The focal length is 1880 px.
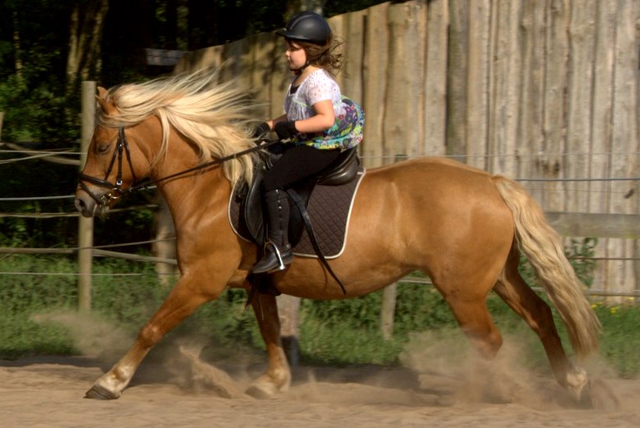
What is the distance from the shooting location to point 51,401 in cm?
1203

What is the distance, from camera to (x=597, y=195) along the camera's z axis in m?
16.7

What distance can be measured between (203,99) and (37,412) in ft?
9.20

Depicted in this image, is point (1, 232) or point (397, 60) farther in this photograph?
point (1, 232)

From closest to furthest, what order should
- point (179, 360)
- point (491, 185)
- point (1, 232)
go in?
point (491, 185), point (179, 360), point (1, 232)

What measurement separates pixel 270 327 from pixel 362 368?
5.43ft

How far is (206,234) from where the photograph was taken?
12.5 meters

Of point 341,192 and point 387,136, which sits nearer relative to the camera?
point 341,192

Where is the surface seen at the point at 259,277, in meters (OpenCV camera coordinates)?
(-0.41, 0.43, 12.79)

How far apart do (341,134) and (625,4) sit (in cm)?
482

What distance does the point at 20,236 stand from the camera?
22.0 meters

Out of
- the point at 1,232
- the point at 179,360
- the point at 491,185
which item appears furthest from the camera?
the point at 1,232

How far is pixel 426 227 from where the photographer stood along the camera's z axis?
12187mm

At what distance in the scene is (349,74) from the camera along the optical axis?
1736 cm

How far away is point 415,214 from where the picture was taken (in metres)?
12.3

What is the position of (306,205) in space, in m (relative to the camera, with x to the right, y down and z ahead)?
(-0.09, -0.06, 12.34)

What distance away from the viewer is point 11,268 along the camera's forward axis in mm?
19455

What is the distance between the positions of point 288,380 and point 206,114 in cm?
200

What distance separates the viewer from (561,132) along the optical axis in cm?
1655

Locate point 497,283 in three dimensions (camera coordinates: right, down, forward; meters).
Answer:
(1.22, 0.48, 12.92)

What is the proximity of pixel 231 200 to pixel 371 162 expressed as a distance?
4.66m

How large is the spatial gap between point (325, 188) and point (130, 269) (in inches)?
288
